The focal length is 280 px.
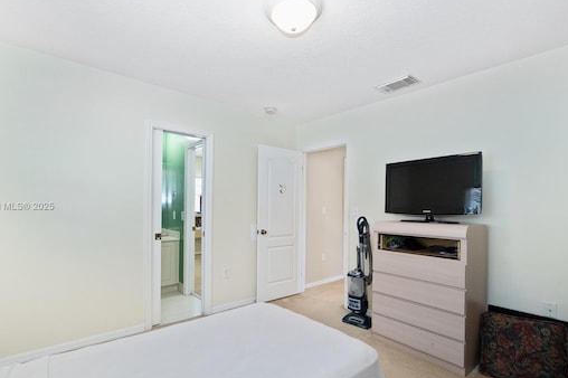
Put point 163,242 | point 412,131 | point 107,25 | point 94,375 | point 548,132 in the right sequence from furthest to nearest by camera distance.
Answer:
point 163,242 > point 412,131 > point 548,132 > point 107,25 > point 94,375

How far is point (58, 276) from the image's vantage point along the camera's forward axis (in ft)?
7.39

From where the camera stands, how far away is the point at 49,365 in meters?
1.10

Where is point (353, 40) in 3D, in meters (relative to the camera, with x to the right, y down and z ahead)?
(0.51, -1.09, 2.19)

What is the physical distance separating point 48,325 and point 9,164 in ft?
4.47

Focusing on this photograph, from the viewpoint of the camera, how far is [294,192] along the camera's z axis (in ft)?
13.4

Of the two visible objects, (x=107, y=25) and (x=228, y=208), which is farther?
(x=228, y=208)

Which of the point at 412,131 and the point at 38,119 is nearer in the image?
the point at 38,119

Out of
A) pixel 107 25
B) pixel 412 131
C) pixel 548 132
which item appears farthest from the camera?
pixel 412 131

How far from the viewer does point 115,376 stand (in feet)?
3.43

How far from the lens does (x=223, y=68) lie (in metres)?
2.57

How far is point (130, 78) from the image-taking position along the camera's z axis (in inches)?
108

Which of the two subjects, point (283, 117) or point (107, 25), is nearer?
point (107, 25)

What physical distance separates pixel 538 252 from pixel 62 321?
3.99m

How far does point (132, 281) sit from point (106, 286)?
225 mm

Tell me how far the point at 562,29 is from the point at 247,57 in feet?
7.30

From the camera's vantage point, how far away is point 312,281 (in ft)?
14.3

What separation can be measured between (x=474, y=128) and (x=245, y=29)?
2187mm

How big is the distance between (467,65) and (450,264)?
170 cm

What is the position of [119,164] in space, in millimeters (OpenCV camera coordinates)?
(-1605, -225, 2633)

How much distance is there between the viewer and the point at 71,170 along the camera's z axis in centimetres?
237

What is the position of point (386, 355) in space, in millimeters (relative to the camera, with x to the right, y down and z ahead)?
(893, 1471, 2423)

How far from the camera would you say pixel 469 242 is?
221 cm
